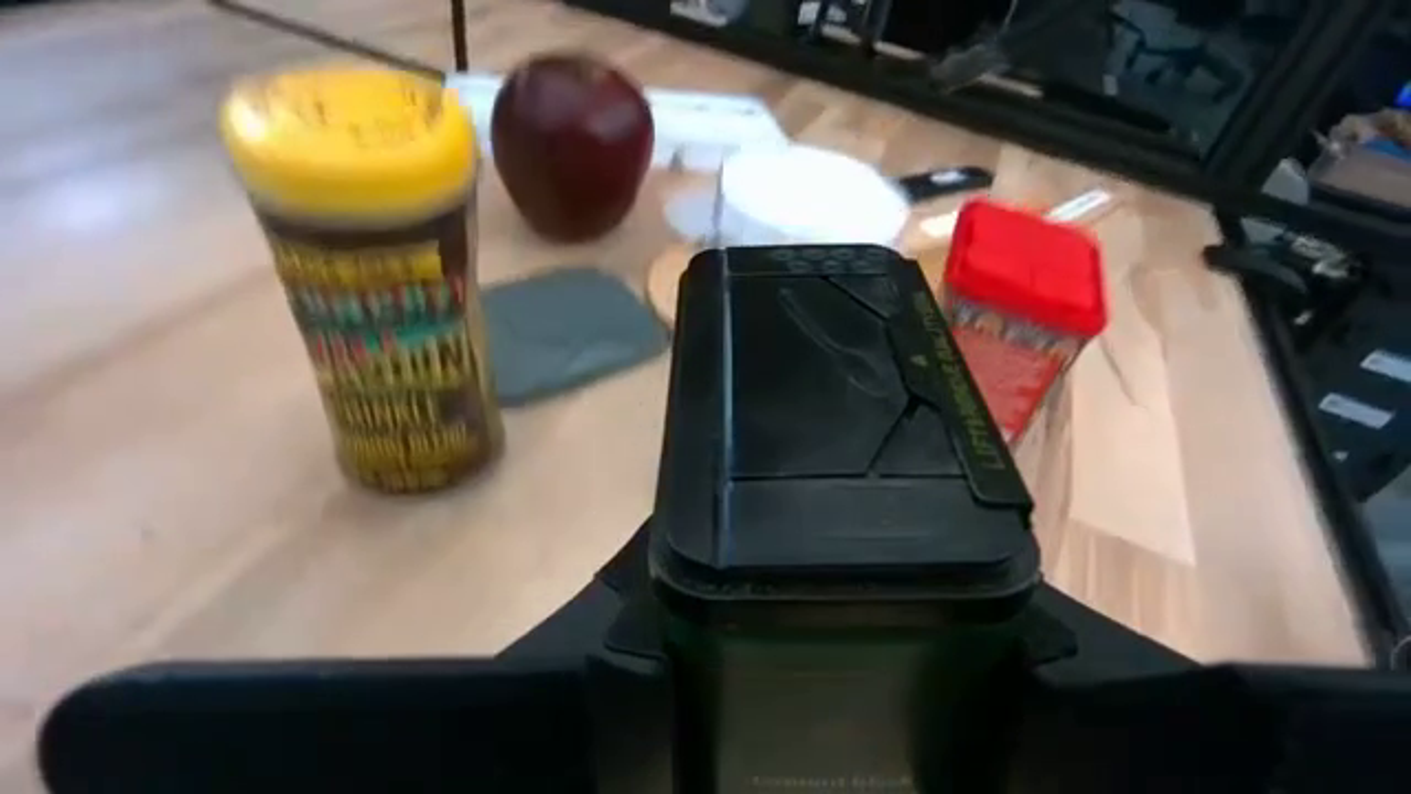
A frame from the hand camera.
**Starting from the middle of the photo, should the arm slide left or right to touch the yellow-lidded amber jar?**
left

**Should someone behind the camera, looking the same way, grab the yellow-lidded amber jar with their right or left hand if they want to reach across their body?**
right

